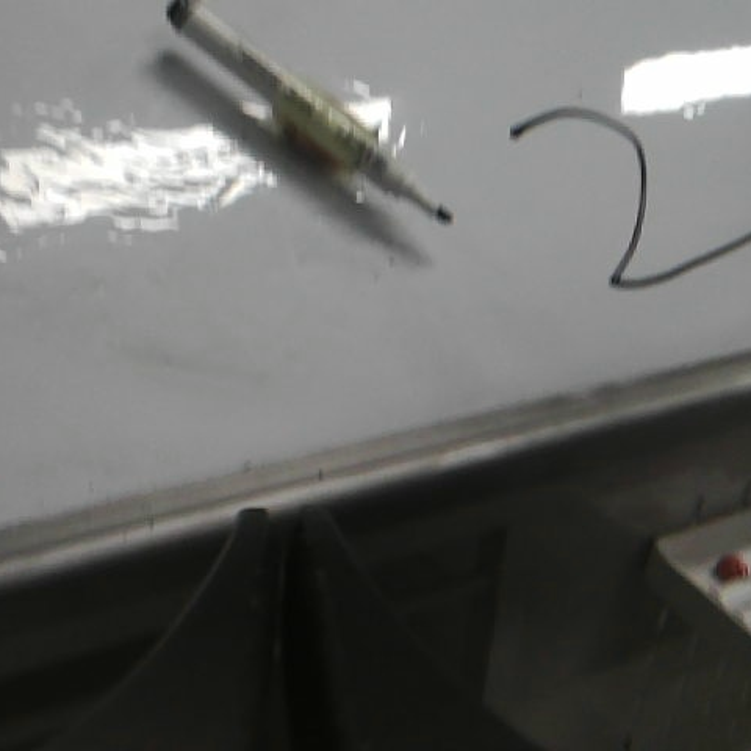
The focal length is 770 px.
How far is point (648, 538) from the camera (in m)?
0.425
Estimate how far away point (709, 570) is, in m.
0.441
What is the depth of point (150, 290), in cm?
27.1
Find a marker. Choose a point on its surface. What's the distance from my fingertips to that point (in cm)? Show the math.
Where the fingertips would meet: pixel (279, 563), depth ≈ 11.6 cm
Marker: pixel (310, 116), depth ≈ 28.9 cm
Ahead = object depth − fingertip depth = 28.9 − 11.6 = 17.3 cm
Right of the fingertips ≈ 1.1 cm
Down from the fingertips ≈ -11.8 cm
Straight-line distance = √(ahead² + right² + down²) = √(17.3² + 1.1² + (-11.8)²) = 21.0 cm
